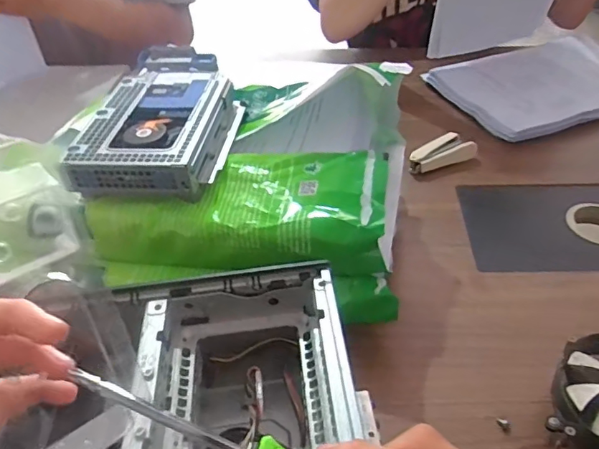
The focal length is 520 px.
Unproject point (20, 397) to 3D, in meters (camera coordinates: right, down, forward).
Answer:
(-0.127, 0.079, 0.250)

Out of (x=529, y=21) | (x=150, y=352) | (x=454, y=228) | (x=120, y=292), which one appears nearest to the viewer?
(x=150, y=352)

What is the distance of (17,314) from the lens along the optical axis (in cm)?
22.8

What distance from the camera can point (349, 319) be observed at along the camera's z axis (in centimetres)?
44.6

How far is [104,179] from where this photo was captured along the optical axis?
1.480 feet

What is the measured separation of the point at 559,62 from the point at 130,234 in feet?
2.637

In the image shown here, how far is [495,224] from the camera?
61.3 cm

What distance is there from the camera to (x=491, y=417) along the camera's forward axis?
40.8 centimetres

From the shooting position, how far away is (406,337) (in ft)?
1.568

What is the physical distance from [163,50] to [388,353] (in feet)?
1.306

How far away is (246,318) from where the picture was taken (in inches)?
16.35

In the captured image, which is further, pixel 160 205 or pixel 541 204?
pixel 541 204

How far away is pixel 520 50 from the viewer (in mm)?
931

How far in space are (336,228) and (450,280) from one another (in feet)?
0.544

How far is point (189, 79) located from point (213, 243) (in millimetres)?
204

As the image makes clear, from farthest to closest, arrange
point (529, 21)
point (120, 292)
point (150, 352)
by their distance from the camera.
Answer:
point (529, 21), point (120, 292), point (150, 352)

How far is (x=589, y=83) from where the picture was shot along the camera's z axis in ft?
2.729

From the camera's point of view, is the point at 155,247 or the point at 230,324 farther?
the point at 155,247

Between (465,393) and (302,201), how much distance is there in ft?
0.692

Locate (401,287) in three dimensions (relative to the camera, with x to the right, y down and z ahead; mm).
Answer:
(104, 65, 528)

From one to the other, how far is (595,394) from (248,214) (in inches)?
11.44

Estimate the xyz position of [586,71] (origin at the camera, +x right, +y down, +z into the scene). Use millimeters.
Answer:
(494, -264, 868)

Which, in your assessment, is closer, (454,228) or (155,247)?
(155,247)
